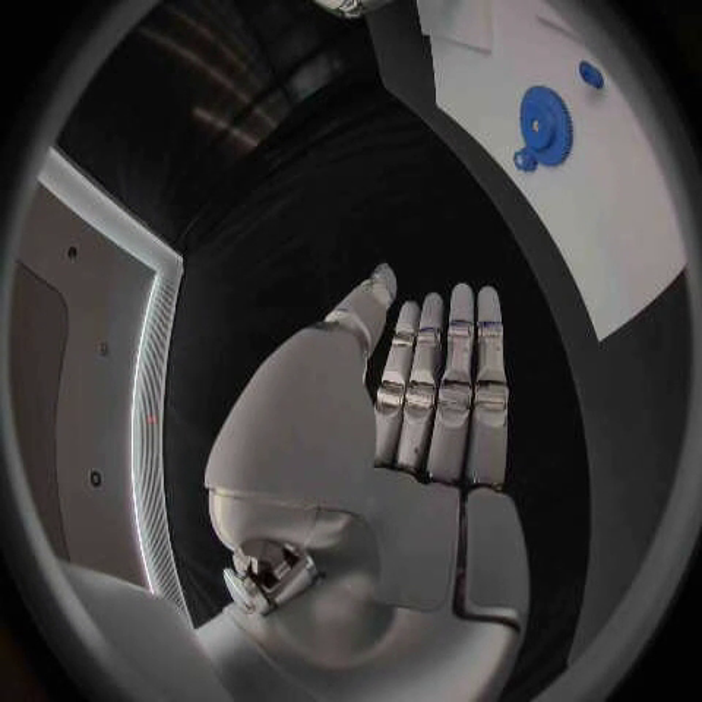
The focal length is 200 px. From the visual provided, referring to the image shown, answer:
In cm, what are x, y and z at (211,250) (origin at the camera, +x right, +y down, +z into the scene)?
(-107.0, -60.2, 118.3)

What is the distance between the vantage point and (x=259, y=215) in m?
1.037

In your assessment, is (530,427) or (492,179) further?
(530,427)

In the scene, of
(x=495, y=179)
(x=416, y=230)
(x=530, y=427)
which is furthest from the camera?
(x=416, y=230)

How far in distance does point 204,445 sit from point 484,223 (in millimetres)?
1623

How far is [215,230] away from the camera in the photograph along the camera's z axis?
3.996 feet

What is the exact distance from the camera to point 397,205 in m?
0.746

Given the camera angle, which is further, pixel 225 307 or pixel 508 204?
pixel 225 307

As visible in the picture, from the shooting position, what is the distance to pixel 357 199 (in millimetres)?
814

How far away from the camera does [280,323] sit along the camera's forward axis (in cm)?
83.4

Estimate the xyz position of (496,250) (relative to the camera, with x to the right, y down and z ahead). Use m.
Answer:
(0.487, -0.279, 0.553)

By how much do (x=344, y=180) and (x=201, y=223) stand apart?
1.261m

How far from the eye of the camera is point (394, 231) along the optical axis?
73.0 centimetres

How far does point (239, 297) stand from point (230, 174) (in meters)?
0.769

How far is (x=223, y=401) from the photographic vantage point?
894 mm

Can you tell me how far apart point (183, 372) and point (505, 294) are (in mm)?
1794

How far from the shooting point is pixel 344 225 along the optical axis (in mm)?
809

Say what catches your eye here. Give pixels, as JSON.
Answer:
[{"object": "gear", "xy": [543, 120]}]
